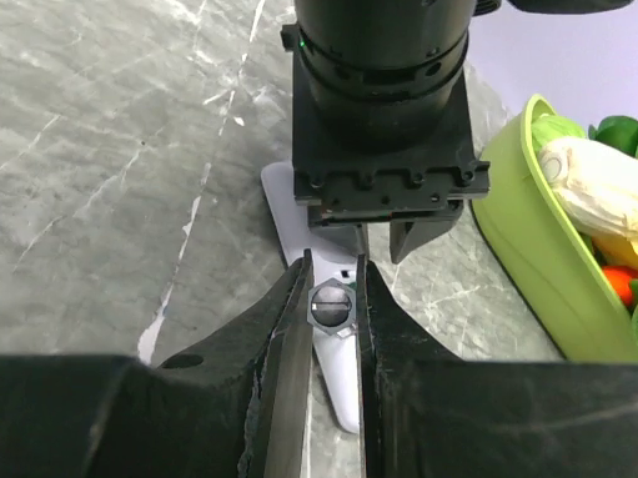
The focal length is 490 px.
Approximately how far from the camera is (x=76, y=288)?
17.7 centimetres

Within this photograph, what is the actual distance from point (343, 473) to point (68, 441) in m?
0.21

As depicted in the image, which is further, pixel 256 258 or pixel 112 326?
pixel 256 258

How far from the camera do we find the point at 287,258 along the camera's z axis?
25.3cm

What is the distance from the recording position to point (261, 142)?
0.930 ft

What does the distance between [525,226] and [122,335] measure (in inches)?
13.62

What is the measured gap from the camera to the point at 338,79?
154mm

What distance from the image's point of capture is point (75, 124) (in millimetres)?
204

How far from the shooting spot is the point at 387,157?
0.20 m

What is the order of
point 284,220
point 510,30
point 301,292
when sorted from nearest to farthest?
point 301,292 → point 284,220 → point 510,30

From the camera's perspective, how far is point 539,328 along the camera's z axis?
461 mm

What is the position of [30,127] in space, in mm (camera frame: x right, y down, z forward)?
(-109, -42, 190)

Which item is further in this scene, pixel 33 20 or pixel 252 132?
pixel 252 132

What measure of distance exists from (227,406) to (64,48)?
218 millimetres

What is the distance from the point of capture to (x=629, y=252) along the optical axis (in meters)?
0.43

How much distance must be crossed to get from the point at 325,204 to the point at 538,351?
33.1 centimetres

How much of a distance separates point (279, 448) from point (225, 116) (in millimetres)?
221

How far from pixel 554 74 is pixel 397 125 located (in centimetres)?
70.0

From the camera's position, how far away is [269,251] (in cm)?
25.1

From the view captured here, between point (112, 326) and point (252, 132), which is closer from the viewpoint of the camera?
point (112, 326)

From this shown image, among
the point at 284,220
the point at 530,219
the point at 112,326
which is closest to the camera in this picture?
the point at 112,326

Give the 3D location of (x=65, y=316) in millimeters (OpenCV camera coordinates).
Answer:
(-85, 26, 171)

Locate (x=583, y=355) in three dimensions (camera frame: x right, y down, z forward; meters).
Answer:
(0.251, 0.110, 0.453)
